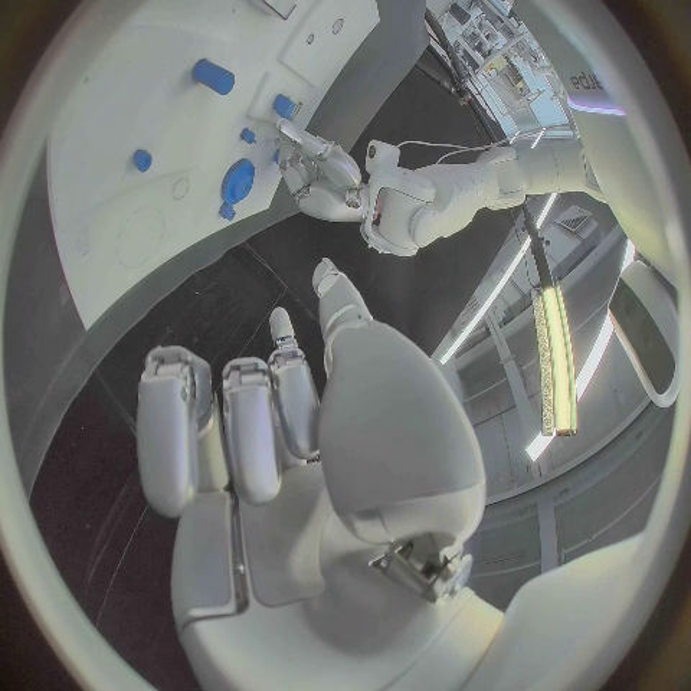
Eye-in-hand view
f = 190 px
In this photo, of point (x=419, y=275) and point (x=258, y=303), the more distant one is point (x=419, y=275).
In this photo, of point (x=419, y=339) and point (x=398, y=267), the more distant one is point (x=419, y=339).
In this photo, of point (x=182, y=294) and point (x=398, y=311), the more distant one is point (x=398, y=311).
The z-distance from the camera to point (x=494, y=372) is 87.6 inches.
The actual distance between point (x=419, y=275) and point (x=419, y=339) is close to 12.9 inches.
